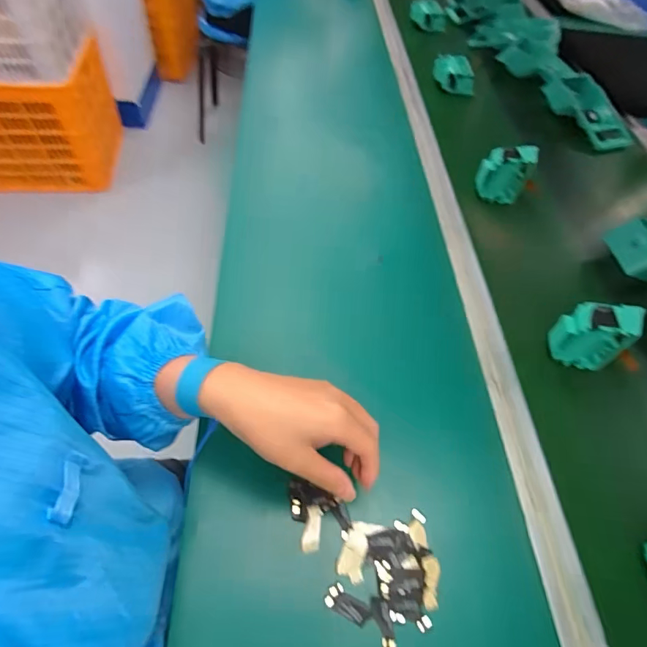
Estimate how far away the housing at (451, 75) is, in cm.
84.0
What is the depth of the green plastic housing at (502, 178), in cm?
63.7
